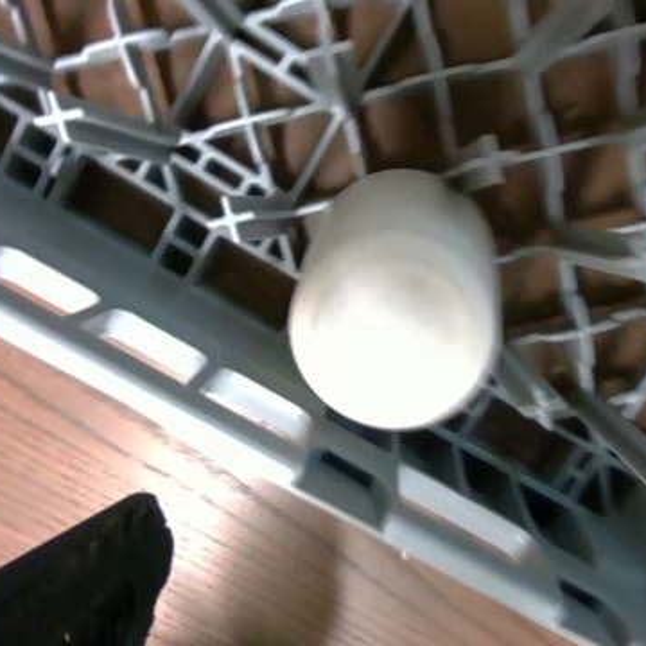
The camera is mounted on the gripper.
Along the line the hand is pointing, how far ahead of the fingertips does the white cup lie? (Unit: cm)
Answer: 6.8 cm.
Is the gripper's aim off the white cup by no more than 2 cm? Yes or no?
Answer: Yes.
